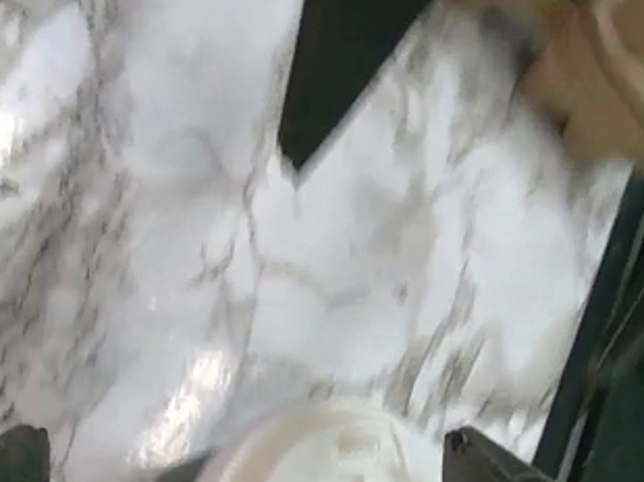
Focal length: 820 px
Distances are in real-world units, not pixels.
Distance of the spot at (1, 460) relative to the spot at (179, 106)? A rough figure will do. 25 centimetres
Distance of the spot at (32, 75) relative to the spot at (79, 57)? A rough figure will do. 2 centimetres
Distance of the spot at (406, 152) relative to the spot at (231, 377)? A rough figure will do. 16 centimetres
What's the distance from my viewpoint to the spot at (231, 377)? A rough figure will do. 33 centimetres
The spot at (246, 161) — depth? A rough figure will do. 36 centimetres
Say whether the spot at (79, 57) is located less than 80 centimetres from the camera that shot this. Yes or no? Yes
